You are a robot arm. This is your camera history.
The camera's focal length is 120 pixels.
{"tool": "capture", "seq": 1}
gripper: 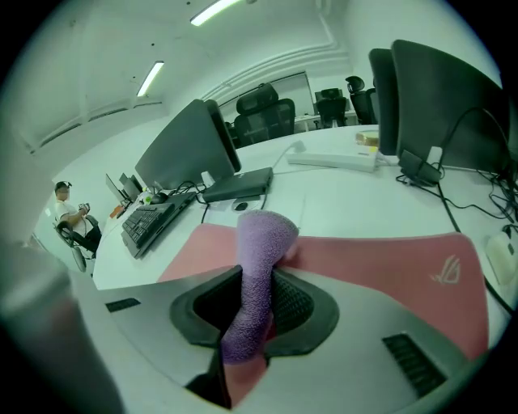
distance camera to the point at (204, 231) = 21cm.
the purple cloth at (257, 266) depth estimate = 9cm.
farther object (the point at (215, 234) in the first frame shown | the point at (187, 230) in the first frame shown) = The point at (187, 230) in the first frame shown.
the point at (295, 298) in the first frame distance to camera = 6cm.
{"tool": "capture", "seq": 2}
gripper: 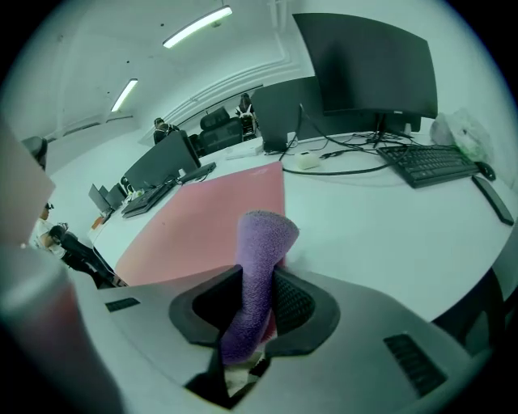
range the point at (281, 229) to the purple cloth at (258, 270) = 4cm.
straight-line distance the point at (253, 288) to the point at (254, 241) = 4cm.
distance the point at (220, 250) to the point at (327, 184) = 22cm.
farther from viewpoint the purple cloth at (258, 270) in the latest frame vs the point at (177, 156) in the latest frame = The point at (177, 156) in the latest frame.
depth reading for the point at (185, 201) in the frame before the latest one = 33cm.
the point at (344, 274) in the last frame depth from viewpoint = 10cm.
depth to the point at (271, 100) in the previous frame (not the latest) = 72cm.
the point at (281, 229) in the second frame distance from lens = 10cm.
